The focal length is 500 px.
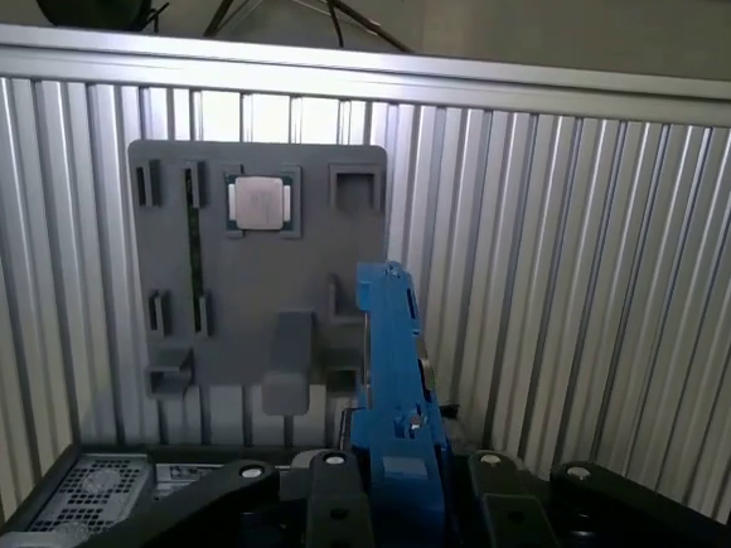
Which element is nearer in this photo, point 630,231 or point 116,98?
point 116,98

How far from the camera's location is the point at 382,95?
0.405m

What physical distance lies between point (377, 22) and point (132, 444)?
3.239ft

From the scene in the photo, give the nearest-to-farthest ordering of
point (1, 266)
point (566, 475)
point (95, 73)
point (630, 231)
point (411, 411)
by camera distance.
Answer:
1. point (566, 475)
2. point (411, 411)
3. point (95, 73)
4. point (1, 266)
5. point (630, 231)

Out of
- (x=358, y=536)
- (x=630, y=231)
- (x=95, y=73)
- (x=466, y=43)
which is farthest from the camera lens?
(x=466, y=43)

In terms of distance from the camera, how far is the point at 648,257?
0.464 metres

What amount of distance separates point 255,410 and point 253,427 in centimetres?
1.9

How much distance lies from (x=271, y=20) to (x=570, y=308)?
89.3 cm

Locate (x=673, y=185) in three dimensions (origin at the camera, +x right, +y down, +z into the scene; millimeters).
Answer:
(280, -80, 453)

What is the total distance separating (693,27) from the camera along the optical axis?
1.155 meters

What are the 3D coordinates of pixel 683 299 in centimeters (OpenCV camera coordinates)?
(30.6, 2.4, 47.9)

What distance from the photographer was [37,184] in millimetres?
396

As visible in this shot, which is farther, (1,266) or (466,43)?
(466,43)

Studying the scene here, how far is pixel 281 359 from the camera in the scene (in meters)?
0.338

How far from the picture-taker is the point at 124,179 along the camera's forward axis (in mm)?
404

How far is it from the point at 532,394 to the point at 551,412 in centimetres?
2.7

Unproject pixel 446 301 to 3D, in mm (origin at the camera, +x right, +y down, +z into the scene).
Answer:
(74, 25, 455)

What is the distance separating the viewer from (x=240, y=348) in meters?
0.442

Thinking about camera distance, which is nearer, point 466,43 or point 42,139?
point 42,139

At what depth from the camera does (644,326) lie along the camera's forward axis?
0.485 metres

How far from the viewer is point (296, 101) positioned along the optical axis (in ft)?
1.314

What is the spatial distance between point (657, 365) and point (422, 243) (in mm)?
273

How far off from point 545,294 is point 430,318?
10.9 centimetres
